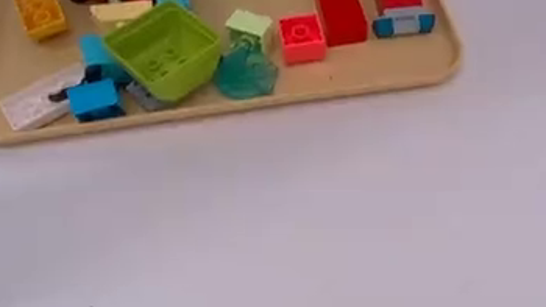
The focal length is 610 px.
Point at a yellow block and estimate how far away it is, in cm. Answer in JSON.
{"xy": [41, 13], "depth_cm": 48.7}
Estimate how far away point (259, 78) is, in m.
0.46
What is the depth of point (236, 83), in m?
0.46
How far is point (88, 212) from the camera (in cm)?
40.6
